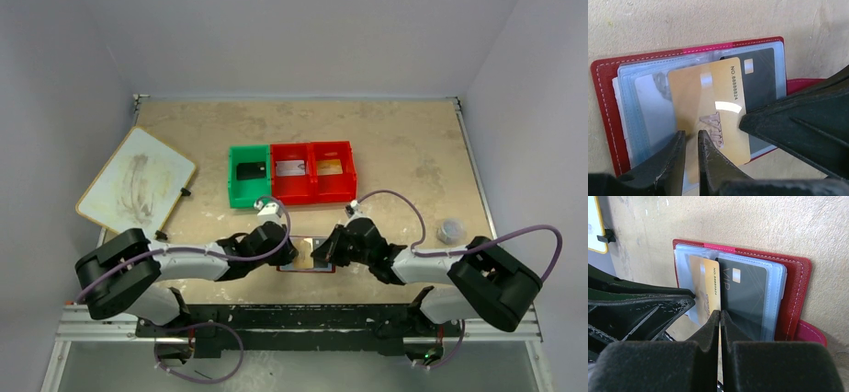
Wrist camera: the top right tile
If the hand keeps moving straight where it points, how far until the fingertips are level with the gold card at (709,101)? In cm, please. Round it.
Something like 2 centimeters.
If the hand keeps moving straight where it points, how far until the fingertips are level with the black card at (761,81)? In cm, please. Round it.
Something like 5 centimeters.
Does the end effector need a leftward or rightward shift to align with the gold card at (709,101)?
Easy: right.
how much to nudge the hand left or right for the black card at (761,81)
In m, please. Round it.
Maybe 0.06 meters right.
